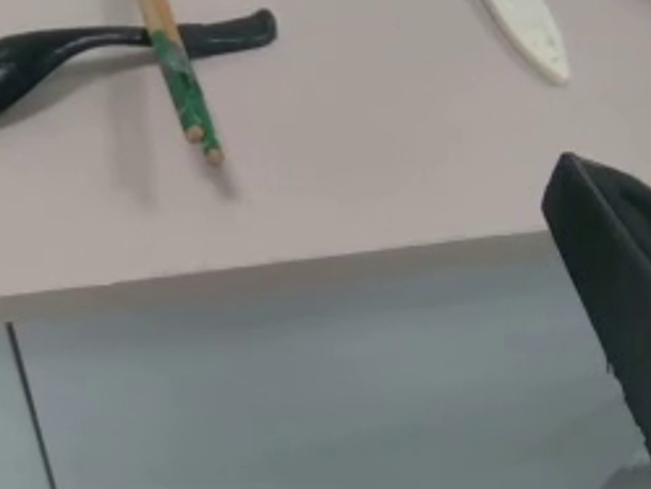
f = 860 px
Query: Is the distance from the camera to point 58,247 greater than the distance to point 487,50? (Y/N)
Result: N.
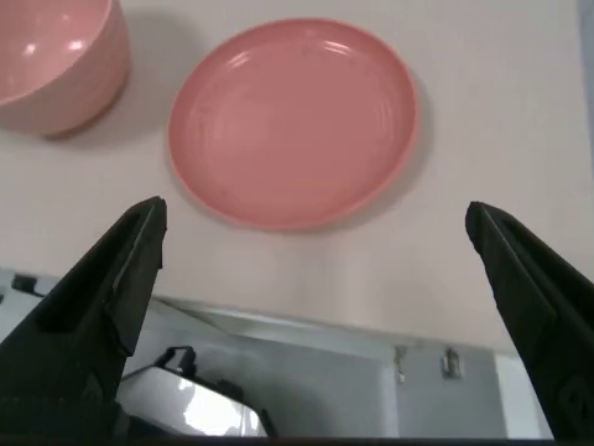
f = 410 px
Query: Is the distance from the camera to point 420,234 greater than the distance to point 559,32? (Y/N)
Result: N.
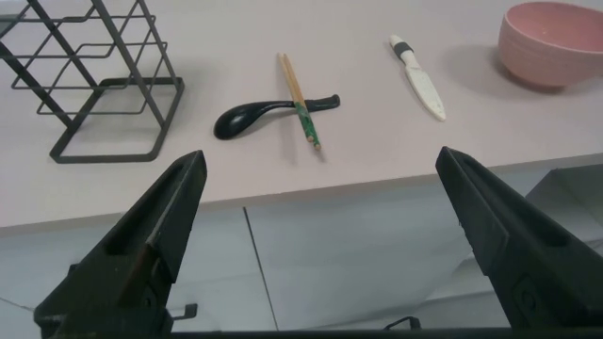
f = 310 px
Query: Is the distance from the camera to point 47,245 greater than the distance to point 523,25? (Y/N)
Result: N.
